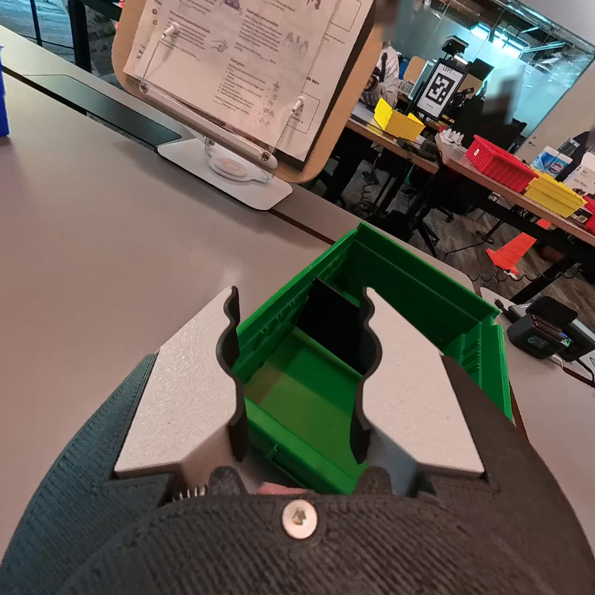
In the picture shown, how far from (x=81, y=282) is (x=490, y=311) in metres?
0.47

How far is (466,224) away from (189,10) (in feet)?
13.06

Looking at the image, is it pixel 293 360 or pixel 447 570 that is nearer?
pixel 447 570

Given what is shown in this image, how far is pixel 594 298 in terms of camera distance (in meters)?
3.55

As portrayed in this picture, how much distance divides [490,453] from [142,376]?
0.09 meters

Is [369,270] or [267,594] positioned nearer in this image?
[267,594]

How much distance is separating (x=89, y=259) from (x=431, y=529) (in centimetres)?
37.6

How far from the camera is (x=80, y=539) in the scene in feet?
0.16

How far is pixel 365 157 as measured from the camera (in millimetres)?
1646

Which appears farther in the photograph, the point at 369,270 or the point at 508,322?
the point at 508,322

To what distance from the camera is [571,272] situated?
13.070 ft

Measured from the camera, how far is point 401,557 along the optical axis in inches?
1.68

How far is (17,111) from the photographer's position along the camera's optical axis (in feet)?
1.53

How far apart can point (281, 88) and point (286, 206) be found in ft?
0.63

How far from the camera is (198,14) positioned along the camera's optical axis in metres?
0.42

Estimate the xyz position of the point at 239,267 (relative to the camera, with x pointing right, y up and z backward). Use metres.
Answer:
(-0.078, 0.039, -0.403)

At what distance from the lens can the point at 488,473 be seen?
58 mm

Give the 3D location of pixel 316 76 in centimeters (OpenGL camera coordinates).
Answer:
(2.6, 30.0, -42.1)

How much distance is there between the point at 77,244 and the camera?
1.079 feet

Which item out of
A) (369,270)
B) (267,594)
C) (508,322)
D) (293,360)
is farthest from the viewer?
(508,322)

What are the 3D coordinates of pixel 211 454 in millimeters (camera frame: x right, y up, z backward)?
(-20, -36, -65)

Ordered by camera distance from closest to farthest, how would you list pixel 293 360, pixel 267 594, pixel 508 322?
1. pixel 267 594
2. pixel 293 360
3. pixel 508 322

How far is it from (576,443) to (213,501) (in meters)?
0.58
